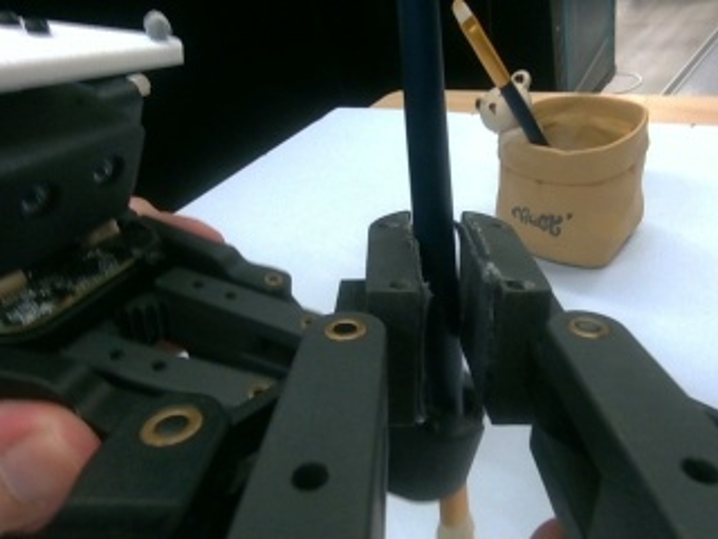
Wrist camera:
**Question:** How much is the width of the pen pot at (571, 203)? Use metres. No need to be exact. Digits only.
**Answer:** 0.07

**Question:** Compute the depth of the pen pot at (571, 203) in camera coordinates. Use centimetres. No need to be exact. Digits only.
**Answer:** 26

